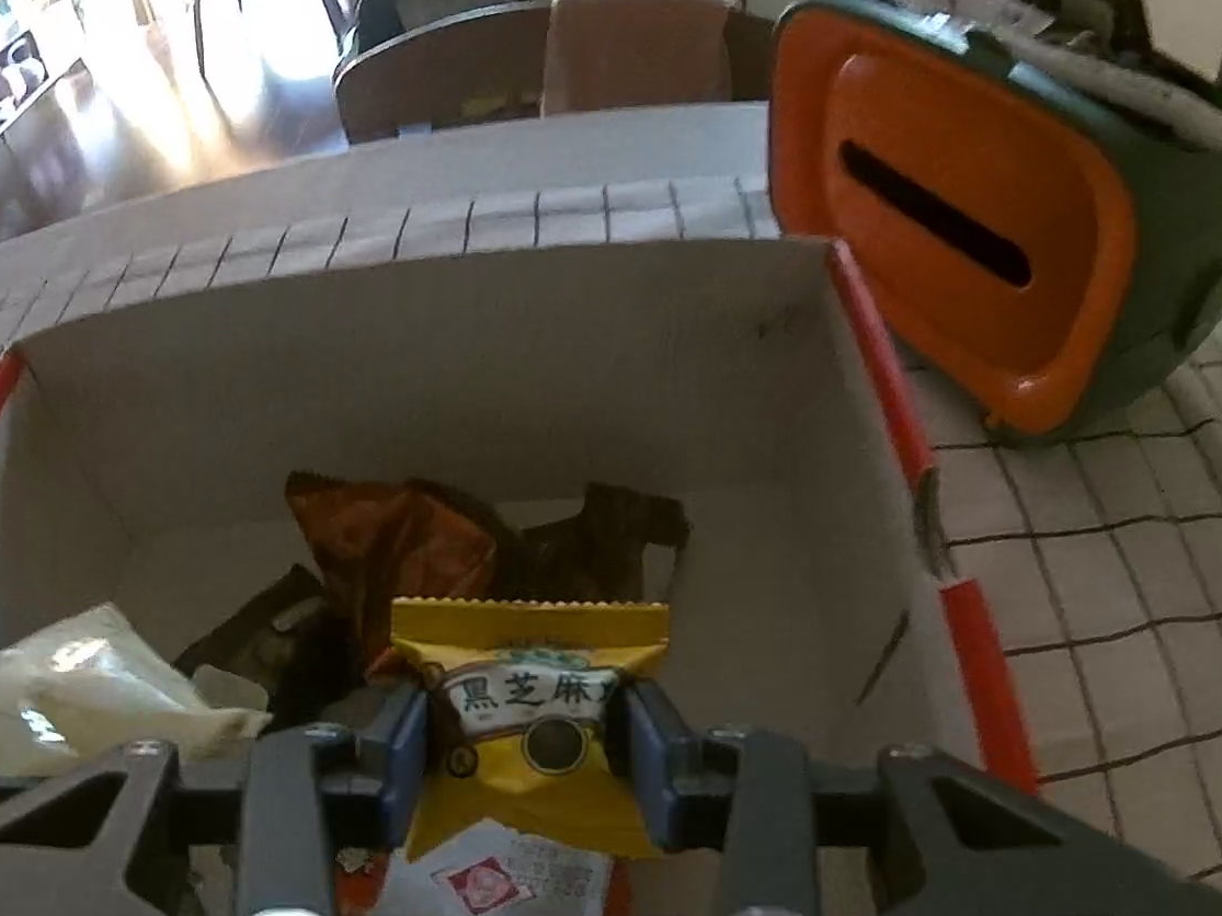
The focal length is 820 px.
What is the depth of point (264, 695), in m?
0.227
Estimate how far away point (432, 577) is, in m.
0.225
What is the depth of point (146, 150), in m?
2.632
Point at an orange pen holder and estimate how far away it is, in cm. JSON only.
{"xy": [1037, 237], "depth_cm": 22.6}
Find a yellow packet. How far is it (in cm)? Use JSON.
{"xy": [520, 677], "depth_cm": 12.9}
